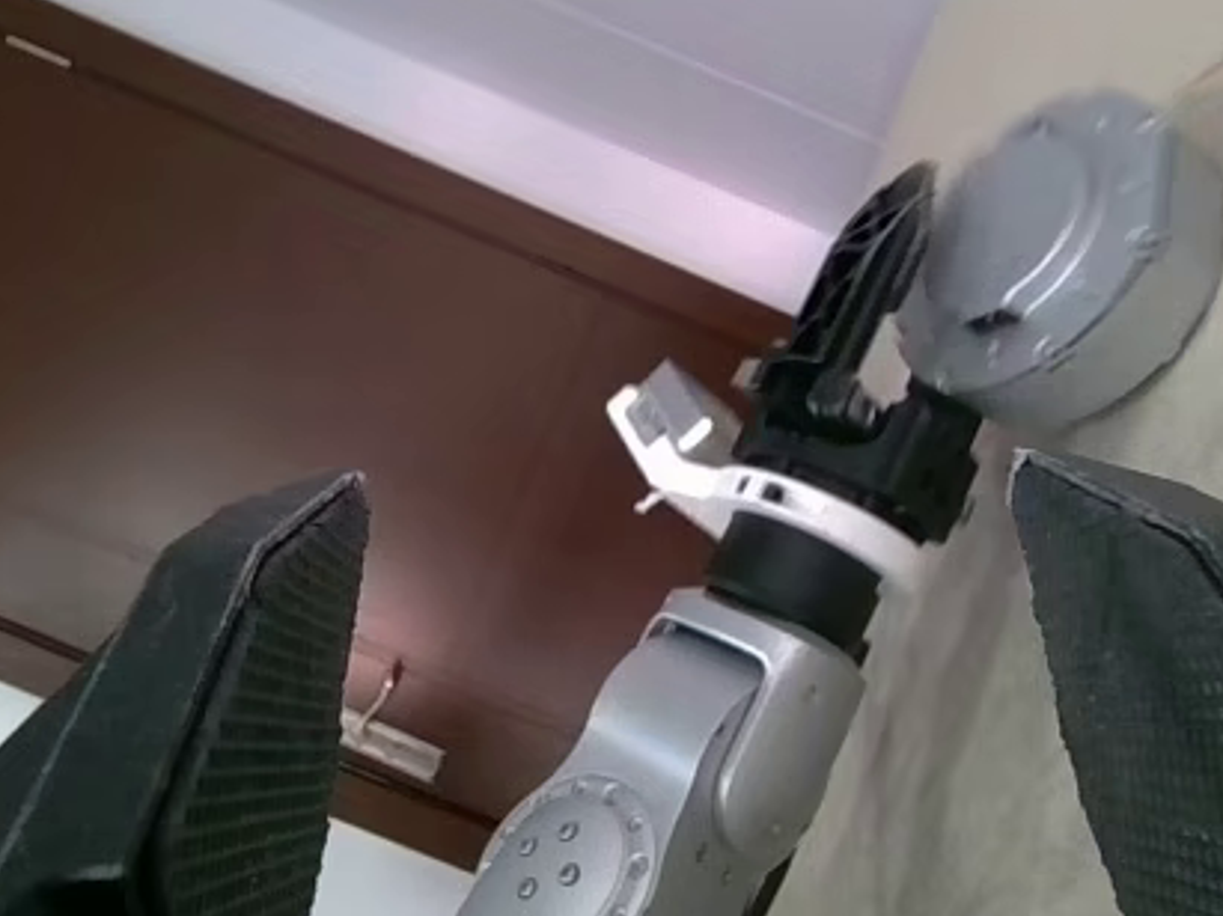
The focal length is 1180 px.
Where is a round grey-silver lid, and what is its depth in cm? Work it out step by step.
Position in the image: (1072, 263)
Edge pixels: (989, 416), (1150, 111)
Apparent span = √((1150 - 989)² + (416 - 111)²) = 345 px
Actual span ≈ 8.8 cm
Distance = focal length × actual span / apparent span = 1180 × 8.8 / 345 = 30.1 cm
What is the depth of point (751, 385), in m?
0.333
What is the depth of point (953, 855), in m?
0.336
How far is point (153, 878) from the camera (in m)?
0.060
